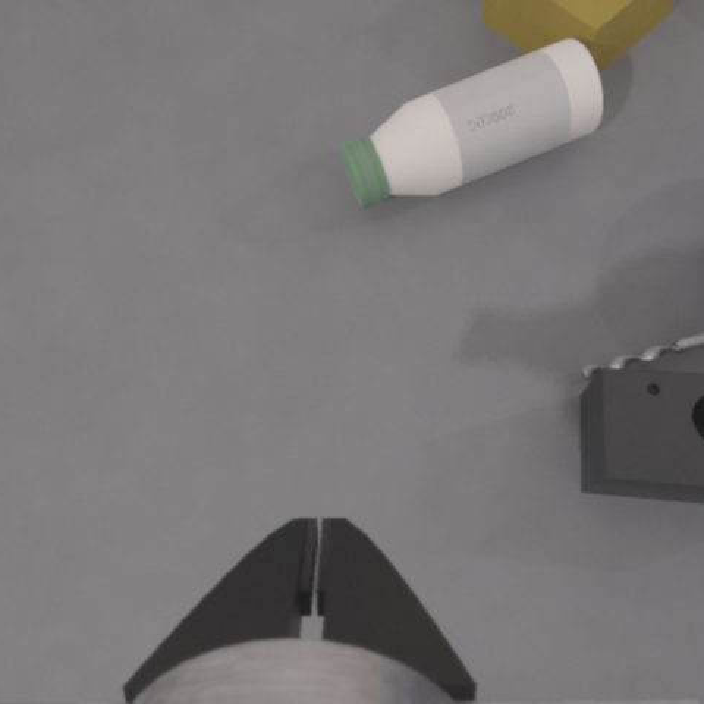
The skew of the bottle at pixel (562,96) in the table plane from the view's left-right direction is 21°.
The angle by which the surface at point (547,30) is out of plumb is 0°.
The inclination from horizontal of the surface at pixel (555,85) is 25°.
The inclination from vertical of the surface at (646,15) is 0°.
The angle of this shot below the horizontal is 69°.
